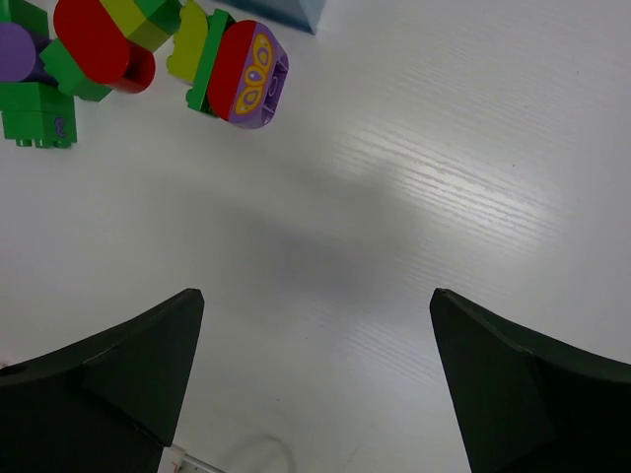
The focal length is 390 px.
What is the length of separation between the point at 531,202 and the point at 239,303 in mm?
221

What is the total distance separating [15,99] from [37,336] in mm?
194

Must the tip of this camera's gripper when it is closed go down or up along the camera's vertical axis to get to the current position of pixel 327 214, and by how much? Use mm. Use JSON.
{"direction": "up", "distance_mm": 41}

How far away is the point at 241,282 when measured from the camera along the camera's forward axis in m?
0.296

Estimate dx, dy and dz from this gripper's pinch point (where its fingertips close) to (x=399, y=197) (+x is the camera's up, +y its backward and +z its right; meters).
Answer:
(0.052, -0.121, 0.056)

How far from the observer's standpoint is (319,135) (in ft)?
0.888

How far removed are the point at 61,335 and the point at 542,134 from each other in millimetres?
402

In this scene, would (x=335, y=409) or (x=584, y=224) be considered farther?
(x=335, y=409)

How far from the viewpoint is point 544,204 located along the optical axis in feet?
0.844

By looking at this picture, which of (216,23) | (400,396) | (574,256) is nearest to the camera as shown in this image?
(216,23)

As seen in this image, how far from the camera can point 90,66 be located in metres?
0.255

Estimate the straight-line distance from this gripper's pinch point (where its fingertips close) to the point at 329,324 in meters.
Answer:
0.148

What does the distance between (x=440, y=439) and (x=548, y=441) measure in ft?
0.827

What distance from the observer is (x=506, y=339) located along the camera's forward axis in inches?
3.65

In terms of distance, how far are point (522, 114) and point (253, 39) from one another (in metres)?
0.178

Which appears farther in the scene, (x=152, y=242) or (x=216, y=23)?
(x=152, y=242)

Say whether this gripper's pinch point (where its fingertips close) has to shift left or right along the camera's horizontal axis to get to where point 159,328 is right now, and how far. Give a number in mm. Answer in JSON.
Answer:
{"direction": "left", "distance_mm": 43}

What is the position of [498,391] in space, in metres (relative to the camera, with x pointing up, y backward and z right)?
(-0.037, -0.094, 0.043)

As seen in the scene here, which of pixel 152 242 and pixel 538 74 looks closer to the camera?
pixel 538 74

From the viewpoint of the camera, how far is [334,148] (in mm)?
271

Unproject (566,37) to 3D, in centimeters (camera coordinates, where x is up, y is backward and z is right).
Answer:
(12.8, -24.0, 15.3)

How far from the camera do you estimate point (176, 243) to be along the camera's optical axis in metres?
0.298

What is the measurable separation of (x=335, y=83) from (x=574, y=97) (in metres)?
0.154

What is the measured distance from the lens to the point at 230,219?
0.289 meters

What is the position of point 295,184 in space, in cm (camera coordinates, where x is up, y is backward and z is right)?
(4.0, -27.8, -2.0)

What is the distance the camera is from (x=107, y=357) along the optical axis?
83 mm

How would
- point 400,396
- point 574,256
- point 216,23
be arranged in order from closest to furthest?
1. point 216,23
2. point 574,256
3. point 400,396
